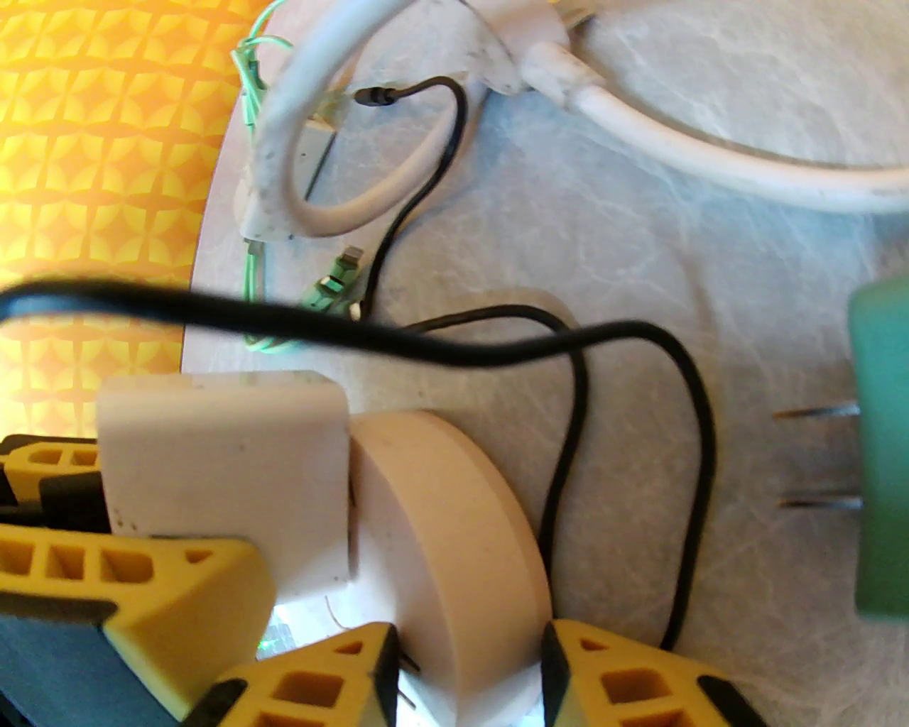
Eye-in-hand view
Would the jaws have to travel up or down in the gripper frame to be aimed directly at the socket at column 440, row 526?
Go up.
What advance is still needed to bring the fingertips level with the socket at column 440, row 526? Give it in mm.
Around 7 mm forward.
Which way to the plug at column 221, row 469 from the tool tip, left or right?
The answer is left.
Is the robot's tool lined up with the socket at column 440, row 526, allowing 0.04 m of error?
Yes.
